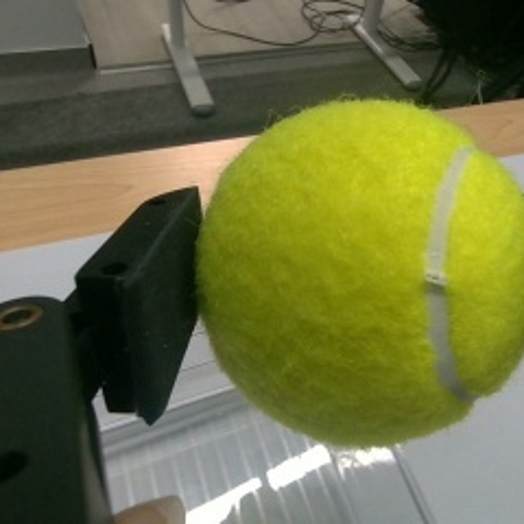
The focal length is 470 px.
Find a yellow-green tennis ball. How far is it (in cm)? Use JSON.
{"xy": [370, 249], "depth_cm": 7.6}
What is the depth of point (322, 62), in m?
1.803
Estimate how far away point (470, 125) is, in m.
0.481
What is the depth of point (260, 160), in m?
0.088
